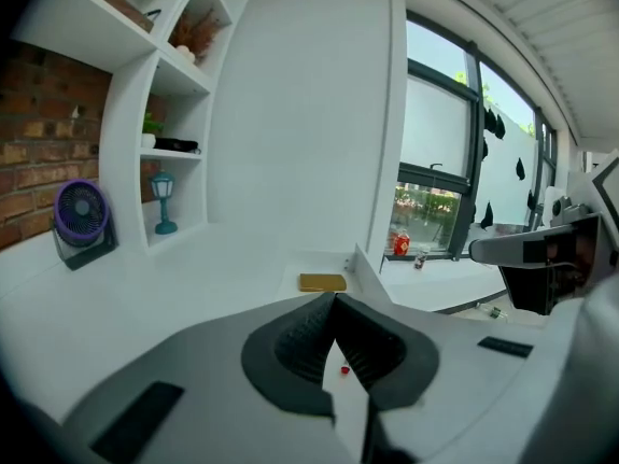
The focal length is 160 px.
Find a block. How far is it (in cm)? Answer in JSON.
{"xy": [324, 282], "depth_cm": 49.5}
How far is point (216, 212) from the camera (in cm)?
62.2
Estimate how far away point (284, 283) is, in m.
0.480
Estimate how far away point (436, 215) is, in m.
1.235
